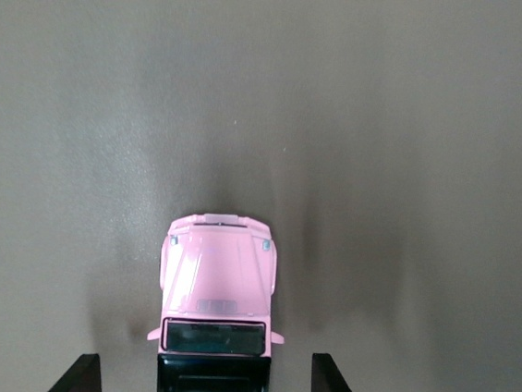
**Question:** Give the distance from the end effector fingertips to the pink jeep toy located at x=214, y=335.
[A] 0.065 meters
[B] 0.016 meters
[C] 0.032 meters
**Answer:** [C]

